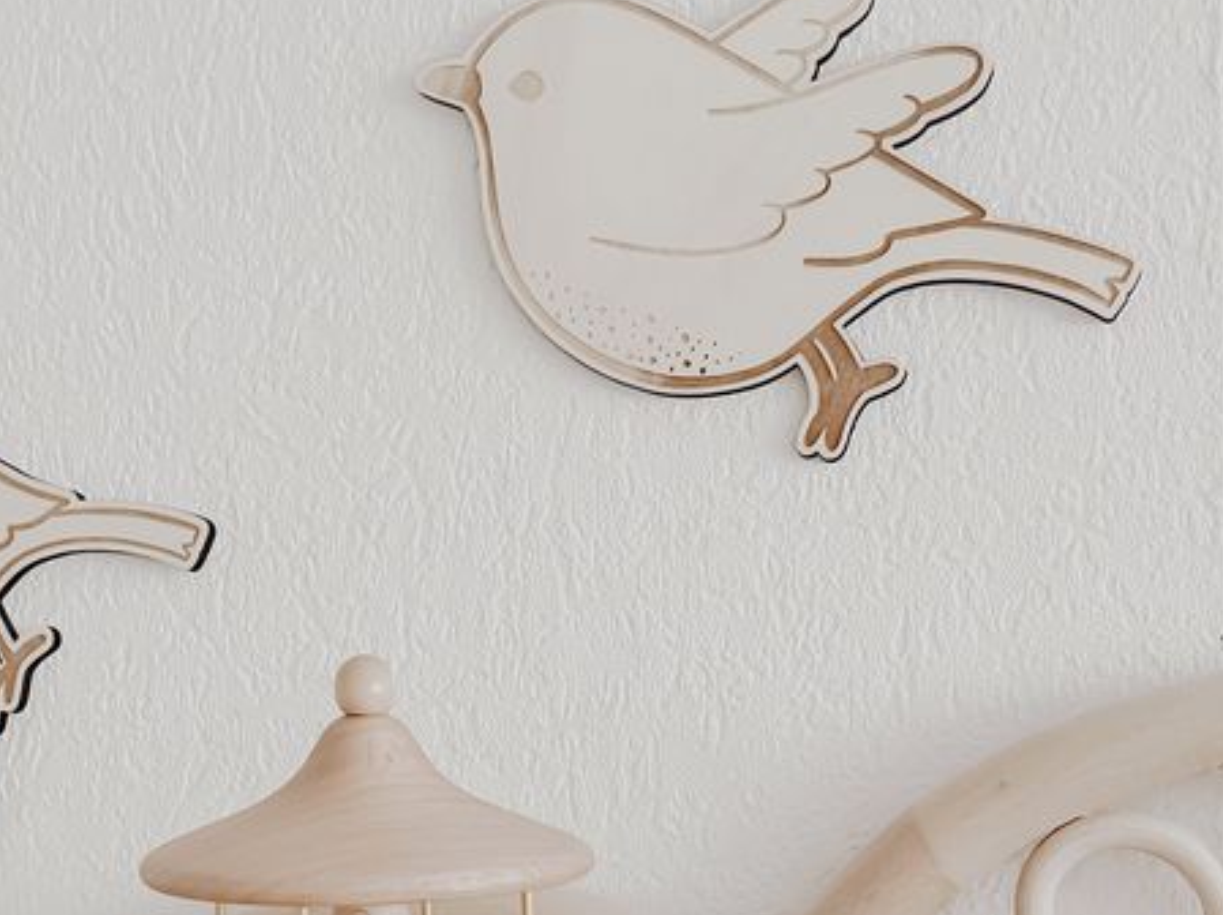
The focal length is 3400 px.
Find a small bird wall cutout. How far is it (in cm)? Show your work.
Location: (731, 191)
Opposite edges: (420, 88), (1129, 290)
Size in the image = sqrt((1129 - 420)^2 + (290 - 88)^2) = 737 px
Physical size: about 16.6 cm
Distance from the camera = focal length * physical size / size in the image = 3400 * 16.6 / 737 = 76.6 cm
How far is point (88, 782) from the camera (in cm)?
83.1
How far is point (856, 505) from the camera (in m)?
0.769
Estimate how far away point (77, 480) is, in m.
0.828
